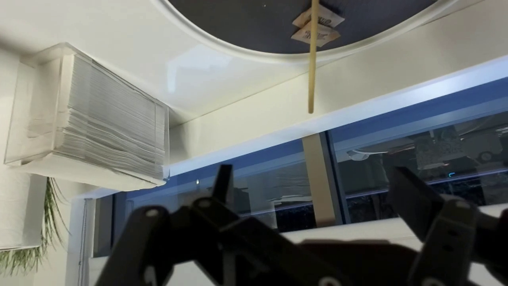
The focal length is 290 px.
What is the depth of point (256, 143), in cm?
69.2
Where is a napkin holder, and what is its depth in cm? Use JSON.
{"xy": [115, 119], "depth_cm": 52.6}
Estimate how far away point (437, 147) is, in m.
1.019
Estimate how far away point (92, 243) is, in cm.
108.4
